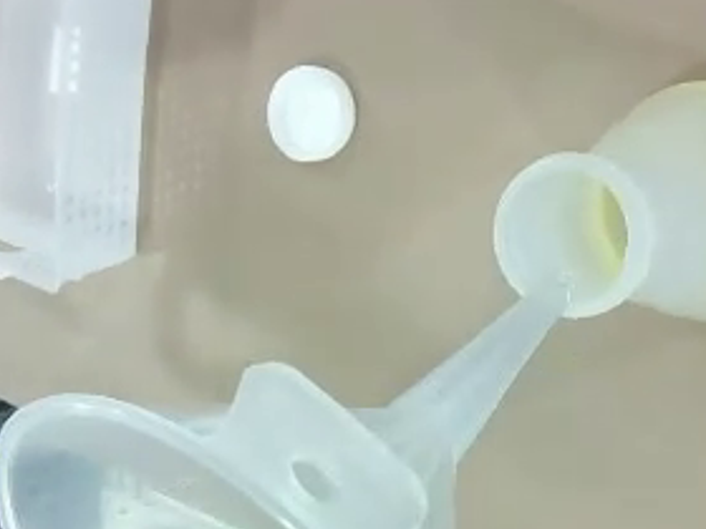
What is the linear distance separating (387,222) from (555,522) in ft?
0.61

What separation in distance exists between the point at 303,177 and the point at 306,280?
0.199ft

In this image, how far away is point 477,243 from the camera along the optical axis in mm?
463

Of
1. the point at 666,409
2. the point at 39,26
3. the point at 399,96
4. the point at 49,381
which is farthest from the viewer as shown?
the point at 49,381

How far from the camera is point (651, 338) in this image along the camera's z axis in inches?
16.26

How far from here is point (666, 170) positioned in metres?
0.27

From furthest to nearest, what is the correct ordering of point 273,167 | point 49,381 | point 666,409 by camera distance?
point 49,381
point 273,167
point 666,409

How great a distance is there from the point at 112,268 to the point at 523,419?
33.0 cm

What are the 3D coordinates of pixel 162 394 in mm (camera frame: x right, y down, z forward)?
(-135, 89, 630)

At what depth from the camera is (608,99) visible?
410 mm

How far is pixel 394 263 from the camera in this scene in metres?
0.50

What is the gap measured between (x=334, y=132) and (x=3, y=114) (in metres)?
0.34

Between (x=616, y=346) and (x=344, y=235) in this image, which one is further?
(x=344, y=235)

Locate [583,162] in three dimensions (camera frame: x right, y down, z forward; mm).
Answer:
(64, -29, 249)

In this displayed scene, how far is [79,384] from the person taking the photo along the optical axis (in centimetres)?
69.3

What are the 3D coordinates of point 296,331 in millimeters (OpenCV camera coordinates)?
(-34, 40, 546)

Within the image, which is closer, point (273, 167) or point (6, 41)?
point (273, 167)

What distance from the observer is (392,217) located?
492 millimetres

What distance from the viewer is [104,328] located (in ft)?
2.17

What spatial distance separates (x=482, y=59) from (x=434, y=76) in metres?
0.03

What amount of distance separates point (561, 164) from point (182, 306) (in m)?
0.40

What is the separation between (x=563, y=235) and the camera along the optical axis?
0.26m

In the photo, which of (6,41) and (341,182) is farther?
(6,41)
